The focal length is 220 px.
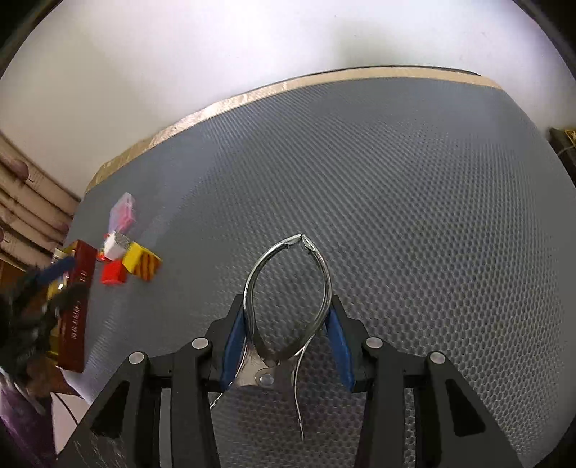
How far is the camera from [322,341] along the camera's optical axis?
0.141 metres

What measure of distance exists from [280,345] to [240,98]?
1.323 ft

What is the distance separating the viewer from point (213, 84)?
322 millimetres

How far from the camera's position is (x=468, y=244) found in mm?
133

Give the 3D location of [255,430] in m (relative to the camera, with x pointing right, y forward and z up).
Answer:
(-0.025, 0.124, -0.142)

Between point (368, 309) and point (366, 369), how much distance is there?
0.081 metres

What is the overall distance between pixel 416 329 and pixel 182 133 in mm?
454

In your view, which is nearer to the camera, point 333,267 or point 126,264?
point 333,267

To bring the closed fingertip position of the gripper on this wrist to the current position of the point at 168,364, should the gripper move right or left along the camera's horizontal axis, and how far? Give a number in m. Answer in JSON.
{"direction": "left", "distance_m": 0.045}

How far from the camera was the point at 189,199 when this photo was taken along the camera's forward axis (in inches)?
9.77

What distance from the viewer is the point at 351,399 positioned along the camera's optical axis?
118 mm

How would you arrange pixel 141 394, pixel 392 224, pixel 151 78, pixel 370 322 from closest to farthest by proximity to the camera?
pixel 141 394 < pixel 370 322 < pixel 392 224 < pixel 151 78

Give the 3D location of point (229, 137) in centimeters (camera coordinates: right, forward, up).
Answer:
(-8.2, 28.0, 15.4)

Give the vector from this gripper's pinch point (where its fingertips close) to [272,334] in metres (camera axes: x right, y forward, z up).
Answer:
(-0.012, 0.024, -0.028)

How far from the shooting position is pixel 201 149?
0.292m

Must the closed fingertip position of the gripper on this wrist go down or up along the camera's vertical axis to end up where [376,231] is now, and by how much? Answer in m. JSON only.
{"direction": "up", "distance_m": 0.048}

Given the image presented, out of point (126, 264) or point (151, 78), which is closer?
point (126, 264)

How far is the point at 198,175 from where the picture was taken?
264mm

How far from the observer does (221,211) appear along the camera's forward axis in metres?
0.222

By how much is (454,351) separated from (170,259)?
274 mm

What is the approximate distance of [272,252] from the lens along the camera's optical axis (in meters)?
0.128

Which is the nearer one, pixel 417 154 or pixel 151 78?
pixel 417 154

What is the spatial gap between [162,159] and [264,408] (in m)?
0.400

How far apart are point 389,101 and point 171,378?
0.334 metres

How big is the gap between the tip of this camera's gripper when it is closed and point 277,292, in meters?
0.037

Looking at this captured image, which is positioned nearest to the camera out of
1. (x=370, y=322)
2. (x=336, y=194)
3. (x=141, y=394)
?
(x=141, y=394)

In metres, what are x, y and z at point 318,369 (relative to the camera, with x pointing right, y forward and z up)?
(0.021, 0.134, -0.085)
